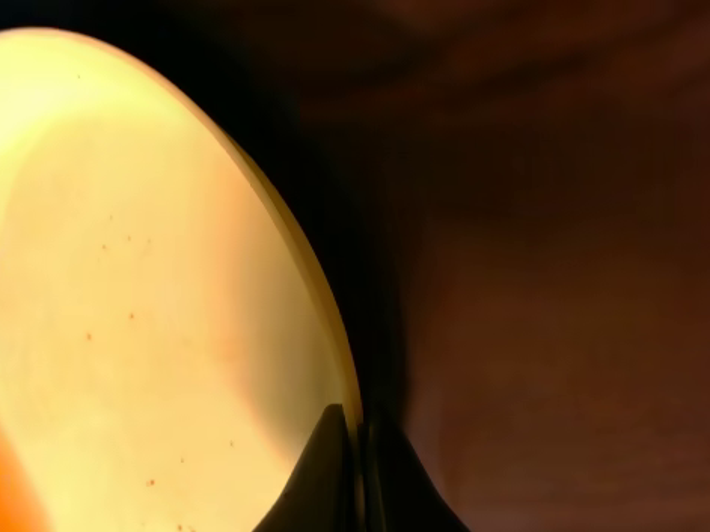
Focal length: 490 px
Input: does the yellow plate at pixel 107,279 sit further than 17 cm away from the lens
(yes/no)
Output: No
Input: Point 697,267 from the yellow plate at pixel 107,279, distance? Tell me briefly.
Output: roughly 19.4 cm
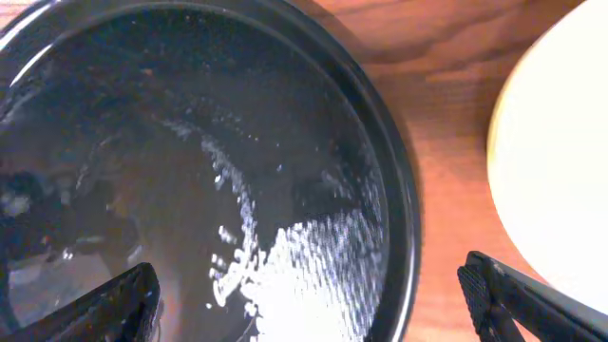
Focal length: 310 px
Input: does the pale yellow plate at pixel 561,162 sit further than 40 cm away from the lens
(yes/no)
Output: No
Input: Point 172,271 from the pale yellow plate at pixel 561,162, distance? Tell me briefly.
Output: roughly 26.8 cm
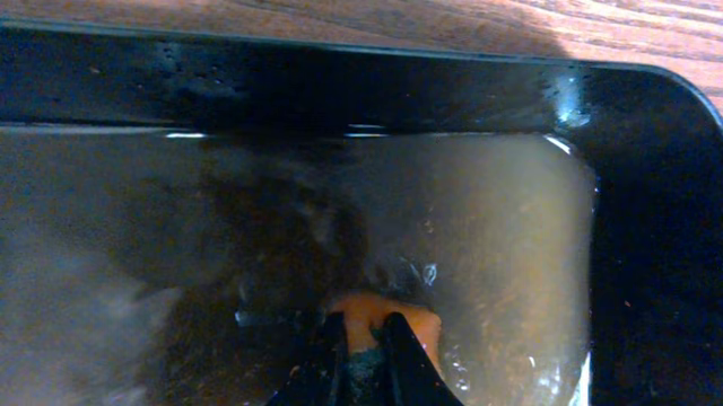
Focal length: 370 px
Input: does point 123,241 sit further than 5 cm away from the lens
(yes/no)
Output: Yes
Input: The orange sponge at pixel 379,316 from point 403,343, distance? Tell me briefly.
Output: roughly 1.9 cm
